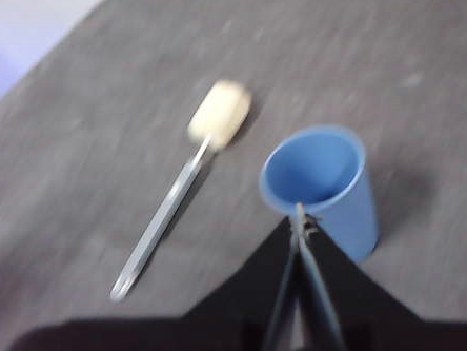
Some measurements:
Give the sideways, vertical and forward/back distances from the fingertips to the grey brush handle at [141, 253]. The fingertips need to go 165 mm left, 224 mm down and 308 mm forward.
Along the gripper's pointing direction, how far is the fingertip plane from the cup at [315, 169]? Still 262 mm.
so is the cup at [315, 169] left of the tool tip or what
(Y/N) N
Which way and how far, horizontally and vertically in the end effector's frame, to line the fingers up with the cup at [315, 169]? The alignment correction needed for the cup at [315, 169] in the gripper frame is 15 mm right and 105 mm down.
